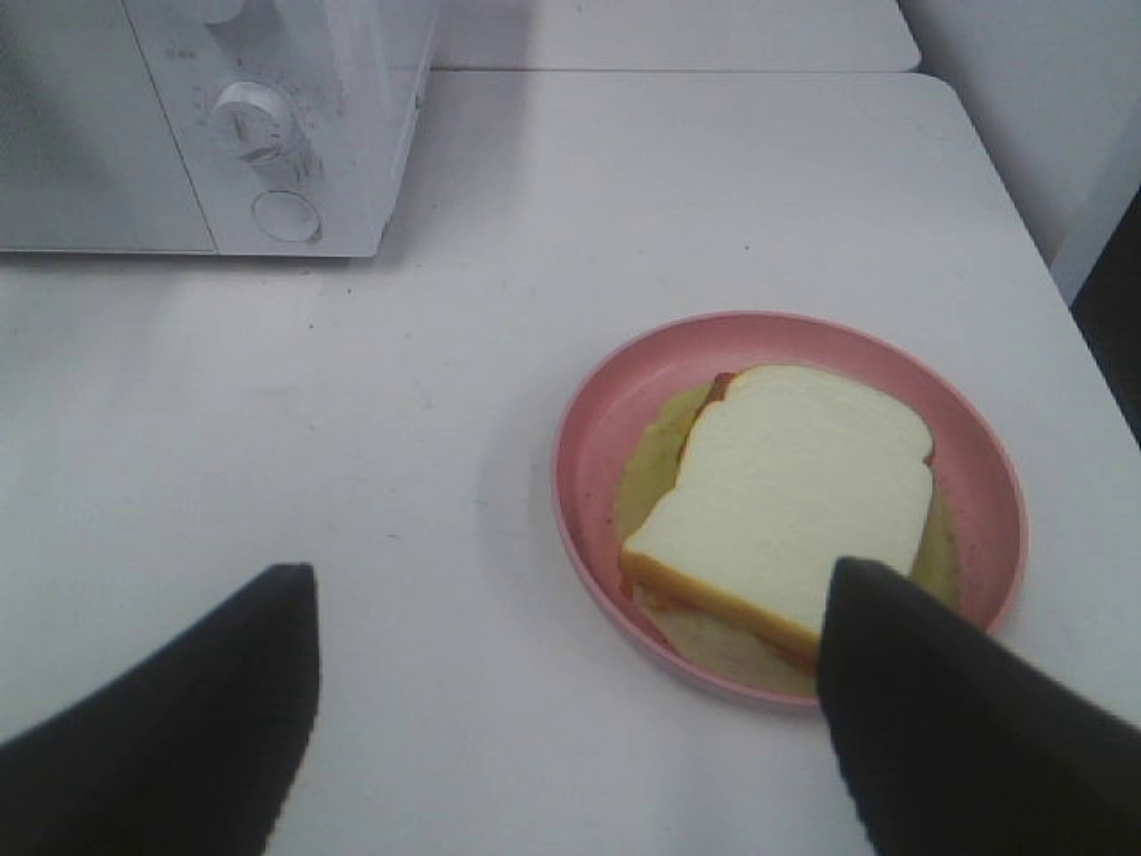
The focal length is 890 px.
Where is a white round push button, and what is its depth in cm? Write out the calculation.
Position in the image: (287, 214)
Edge pixels: (254, 216), (318, 216)
Size in the image = 318 - 254 = 64 px
Physical size ≈ 3.6 cm
Distance = focal length × physical size / size in the image = 890 × 3.6 / 64 = 50.1 cm
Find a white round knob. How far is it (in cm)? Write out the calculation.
Position in the image: (252, 116)
Edge pixels: (218, 138), (287, 104)
Size in the image = √((287 - 218)² + (138 - 104)²) = 77 px
Physical size ≈ 3.8 cm
Distance = focal length × physical size / size in the image = 890 × 3.8 / 77 = 43.9 cm
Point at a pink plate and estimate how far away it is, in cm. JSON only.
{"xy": [667, 361], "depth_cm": 46.4}
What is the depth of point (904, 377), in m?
0.446
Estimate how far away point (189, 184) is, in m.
0.486
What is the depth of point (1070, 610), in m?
0.389
